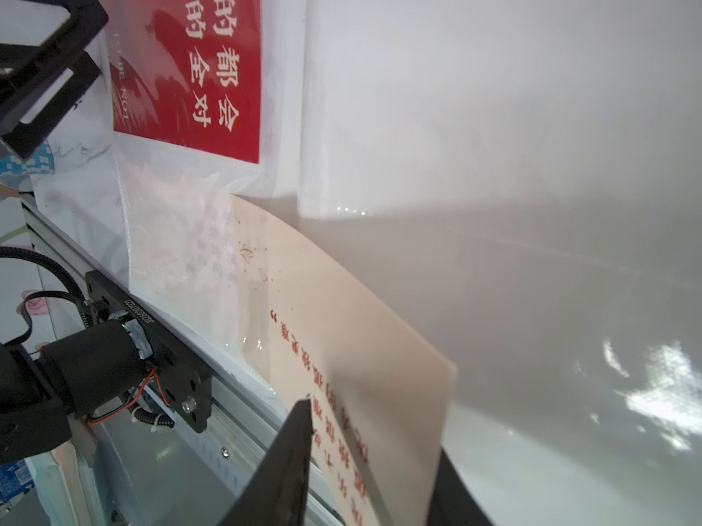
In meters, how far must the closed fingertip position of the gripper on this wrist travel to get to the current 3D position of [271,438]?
0.148

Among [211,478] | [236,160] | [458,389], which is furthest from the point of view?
[211,478]

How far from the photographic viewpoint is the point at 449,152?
94 mm

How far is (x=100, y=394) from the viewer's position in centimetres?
23.9

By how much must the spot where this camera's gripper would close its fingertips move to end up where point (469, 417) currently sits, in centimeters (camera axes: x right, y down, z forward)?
(4.6, 1.0, 2.3)

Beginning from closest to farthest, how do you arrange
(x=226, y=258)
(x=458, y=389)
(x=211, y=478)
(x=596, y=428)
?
(x=596, y=428)
(x=458, y=389)
(x=226, y=258)
(x=211, y=478)

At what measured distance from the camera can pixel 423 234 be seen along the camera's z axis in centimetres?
10.7

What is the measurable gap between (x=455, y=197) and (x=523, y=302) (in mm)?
39

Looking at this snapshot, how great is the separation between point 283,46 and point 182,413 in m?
0.283

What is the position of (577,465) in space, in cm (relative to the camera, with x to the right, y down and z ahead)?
(7.9, 6.5, 10.4)

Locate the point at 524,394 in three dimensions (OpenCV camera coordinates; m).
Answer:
(0.062, 0.043, 0.106)

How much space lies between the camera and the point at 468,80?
3.39 inches

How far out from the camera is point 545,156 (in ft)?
0.269

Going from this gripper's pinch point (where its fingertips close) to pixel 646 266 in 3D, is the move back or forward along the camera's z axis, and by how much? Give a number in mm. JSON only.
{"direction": "back", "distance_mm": 19}

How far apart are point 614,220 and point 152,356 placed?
324 mm

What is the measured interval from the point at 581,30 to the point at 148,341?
0.328 meters

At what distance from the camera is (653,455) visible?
91mm

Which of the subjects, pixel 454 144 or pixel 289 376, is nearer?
pixel 454 144

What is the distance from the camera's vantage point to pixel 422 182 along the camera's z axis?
3.99 inches

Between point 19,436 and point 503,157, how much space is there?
0.313 meters

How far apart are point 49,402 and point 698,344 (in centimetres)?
33.2

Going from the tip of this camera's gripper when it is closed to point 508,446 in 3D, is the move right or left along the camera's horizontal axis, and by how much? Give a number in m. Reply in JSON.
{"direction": "right", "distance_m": 0.059}

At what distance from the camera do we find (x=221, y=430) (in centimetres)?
25.2

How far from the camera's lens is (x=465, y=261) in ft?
0.335

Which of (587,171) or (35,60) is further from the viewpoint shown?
(35,60)

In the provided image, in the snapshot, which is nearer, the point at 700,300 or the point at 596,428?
the point at 700,300

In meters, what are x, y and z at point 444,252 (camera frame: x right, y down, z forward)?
(0.033, -0.004, 0.105)
